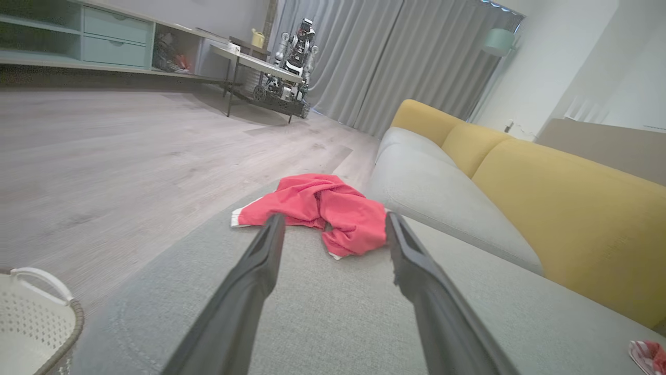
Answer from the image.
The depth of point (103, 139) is 111.7 centimeters.
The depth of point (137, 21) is 153.1 centimeters.
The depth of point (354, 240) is 34.9 centimeters.
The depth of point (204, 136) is 152.8 centimeters.
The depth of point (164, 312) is 24.0 centimeters.
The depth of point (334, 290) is 30.8 centimeters.
